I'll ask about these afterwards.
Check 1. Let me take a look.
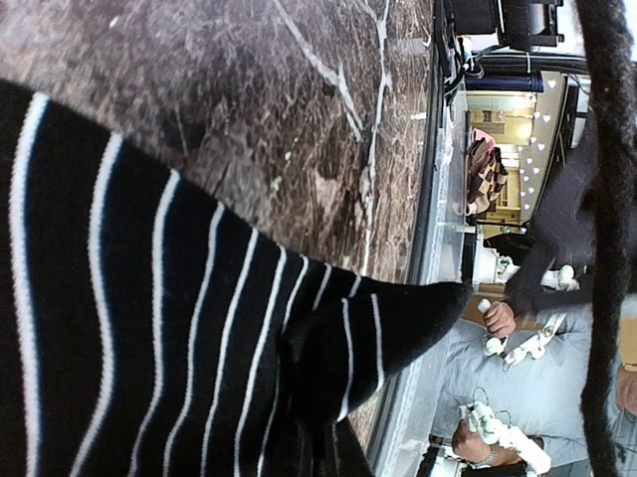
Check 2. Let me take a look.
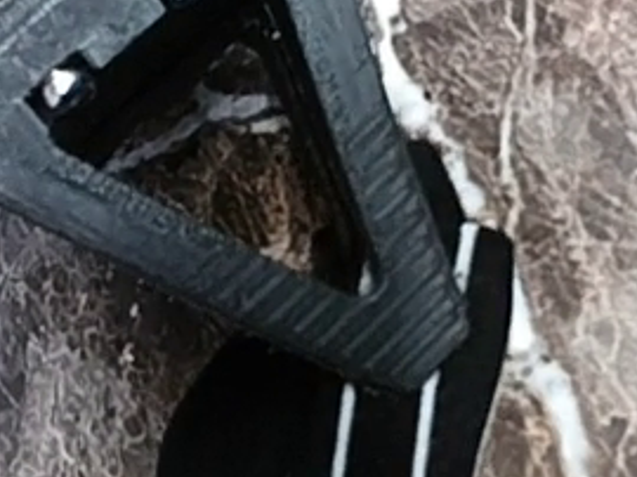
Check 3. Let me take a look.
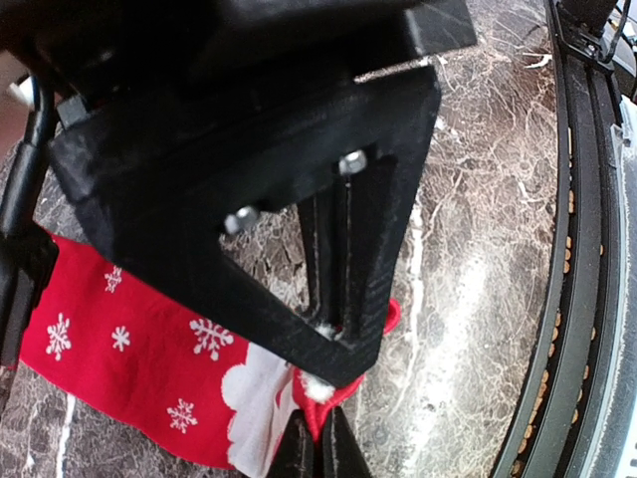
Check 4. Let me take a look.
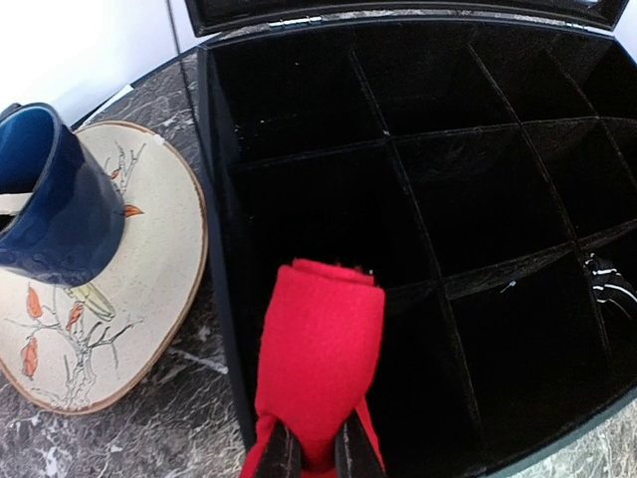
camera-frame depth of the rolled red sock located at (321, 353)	0.074 m.
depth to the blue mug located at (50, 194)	0.123 m.
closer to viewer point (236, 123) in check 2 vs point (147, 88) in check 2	Point (147, 88) in check 2.
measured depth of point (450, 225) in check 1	0.396 m.
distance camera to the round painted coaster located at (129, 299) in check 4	0.185 m.
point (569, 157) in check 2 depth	0.137 m.
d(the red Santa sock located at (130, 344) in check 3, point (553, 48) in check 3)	0.427 m.
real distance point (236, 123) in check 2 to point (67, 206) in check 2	0.069 m.
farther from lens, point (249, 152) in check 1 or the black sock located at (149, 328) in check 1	Point (249, 152) in check 1.
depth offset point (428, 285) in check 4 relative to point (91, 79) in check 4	-0.111 m.
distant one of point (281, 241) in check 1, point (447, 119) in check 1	Point (447, 119) in check 1.
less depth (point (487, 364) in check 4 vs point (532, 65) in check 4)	Point (487, 364) in check 4.
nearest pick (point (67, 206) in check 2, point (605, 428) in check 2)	Point (67, 206) in check 2.
